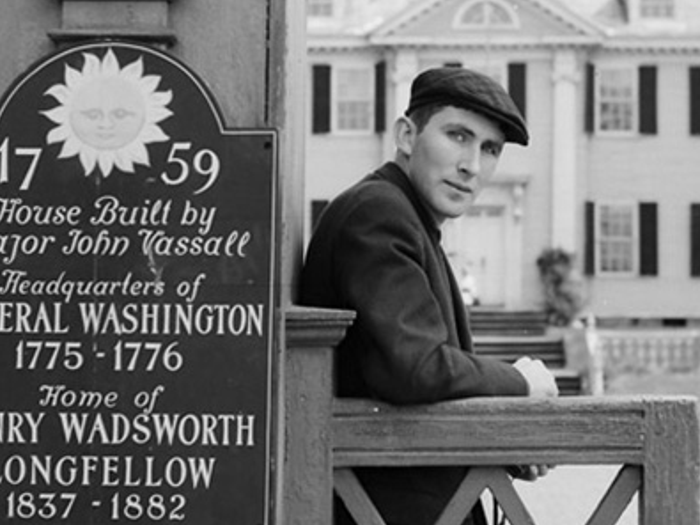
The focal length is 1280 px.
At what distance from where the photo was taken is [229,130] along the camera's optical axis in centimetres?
262

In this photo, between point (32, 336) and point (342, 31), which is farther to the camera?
point (342, 31)

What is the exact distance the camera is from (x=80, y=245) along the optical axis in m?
2.62

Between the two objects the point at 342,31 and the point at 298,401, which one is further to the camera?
the point at 342,31

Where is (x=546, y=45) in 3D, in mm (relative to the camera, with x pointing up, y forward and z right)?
(4834, 28160, 4379)

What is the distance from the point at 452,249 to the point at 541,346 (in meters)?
5.09

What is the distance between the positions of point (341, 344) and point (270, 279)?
28 cm

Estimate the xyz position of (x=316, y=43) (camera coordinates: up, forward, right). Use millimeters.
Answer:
(4895, 28478, -754)

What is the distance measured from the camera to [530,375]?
8.97ft

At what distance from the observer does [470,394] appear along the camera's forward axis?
2646 millimetres

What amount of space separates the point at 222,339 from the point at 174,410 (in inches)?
6.8

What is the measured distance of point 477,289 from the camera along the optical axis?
28.5 meters

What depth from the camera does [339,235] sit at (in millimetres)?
2766

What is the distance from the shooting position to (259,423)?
2.59m

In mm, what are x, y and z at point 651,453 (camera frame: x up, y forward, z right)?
(-393, 2618, 621)

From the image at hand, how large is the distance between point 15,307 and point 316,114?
26328 millimetres

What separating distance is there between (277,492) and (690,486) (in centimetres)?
85

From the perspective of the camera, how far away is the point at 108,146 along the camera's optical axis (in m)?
2.62

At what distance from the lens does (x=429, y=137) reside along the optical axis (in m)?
2.87

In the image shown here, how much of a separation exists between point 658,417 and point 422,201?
0.72 m

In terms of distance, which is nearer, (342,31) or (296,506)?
(296,506)
